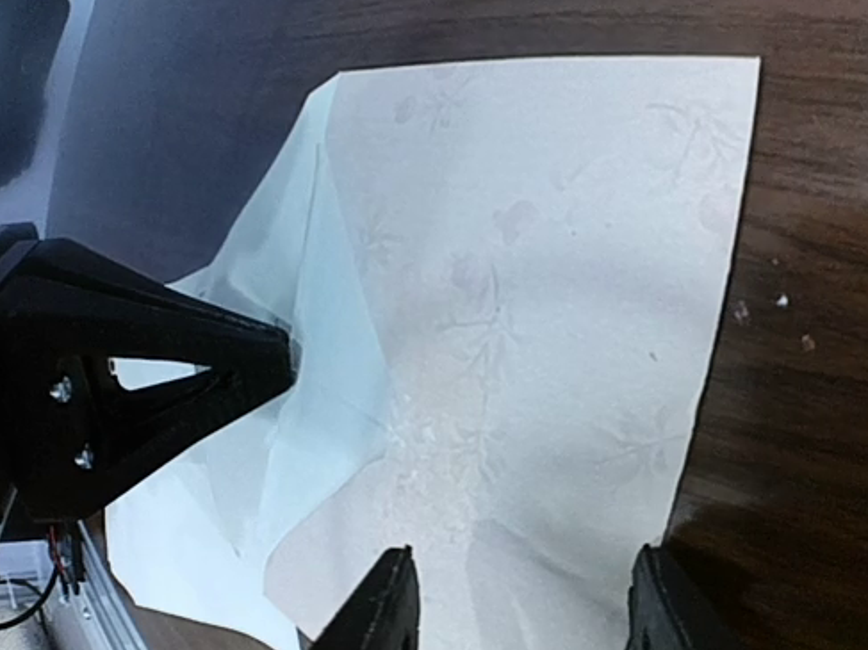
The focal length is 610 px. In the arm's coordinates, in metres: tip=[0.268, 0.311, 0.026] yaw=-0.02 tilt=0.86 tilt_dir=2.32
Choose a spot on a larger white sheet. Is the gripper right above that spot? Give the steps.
Larger white sheet: pixel (499, 251)
Where the gripper would land: (569, 561)
Offset right in the image ≈ -0.013 m
Offset up in the image ≈ 0.059 m
Image right, in the arm's axes = (cos(yaw), sin(yaw)) = (cos(-0.02), sin(-0.02)) = (1.000, -0.020)
Image up, in the arm's axes = (-sin(yaw), cos(yaw)) = (0.020, 1.000)
Move = offset right × image right + offset up × image up = -0.013 × (1.000, -0.020) + 0.059 × (0.020, 1.000) = (-0.012, 0.059) m
Target = tip + move = (0.268, 0.311) + (-0.012, 0.059) = (0.256, 0.370) m
Length of the move = √((-0.012)² + 0.059²) = 0.060 m
Lined up (within 0.02 m)? 0.060 ≥ 0.02, so no
